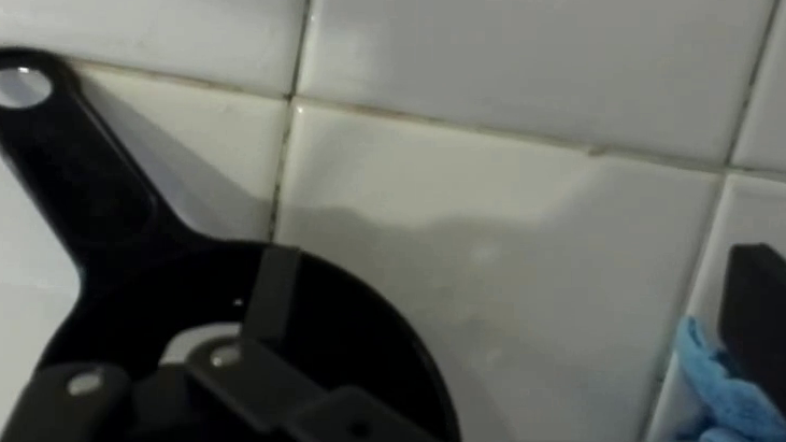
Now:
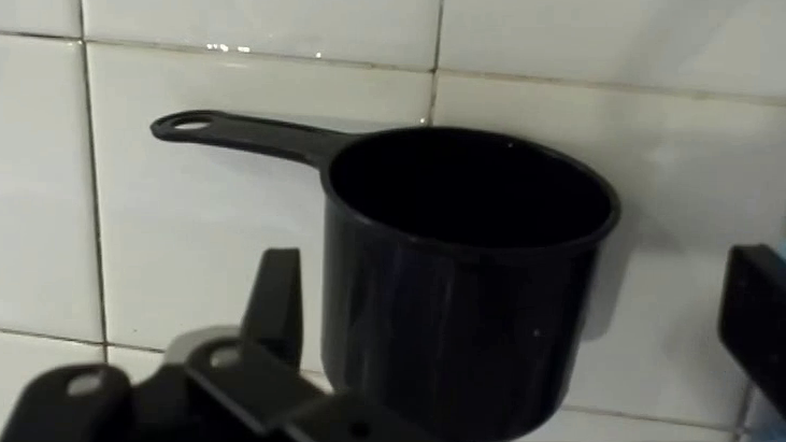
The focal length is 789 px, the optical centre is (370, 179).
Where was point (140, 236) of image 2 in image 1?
out of view
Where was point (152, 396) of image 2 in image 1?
on the gripper
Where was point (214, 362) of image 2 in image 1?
on the gripper
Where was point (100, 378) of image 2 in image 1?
on the gripper
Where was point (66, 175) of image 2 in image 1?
out of view
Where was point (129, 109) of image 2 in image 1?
out of view
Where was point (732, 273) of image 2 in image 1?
on the gripper
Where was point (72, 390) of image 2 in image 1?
on the gripper
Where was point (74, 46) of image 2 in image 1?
out of view
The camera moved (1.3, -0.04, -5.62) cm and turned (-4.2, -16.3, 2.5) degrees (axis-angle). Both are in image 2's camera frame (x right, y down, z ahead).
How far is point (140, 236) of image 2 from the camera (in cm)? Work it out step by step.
Same point in image 1: out of view, so can't triangulate
Depth ≈ 27.0 cm
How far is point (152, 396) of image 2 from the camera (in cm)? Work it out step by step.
Same point in image 1: it moves with the camera, so can't triangulate
Depth ≈ 11.3 cm
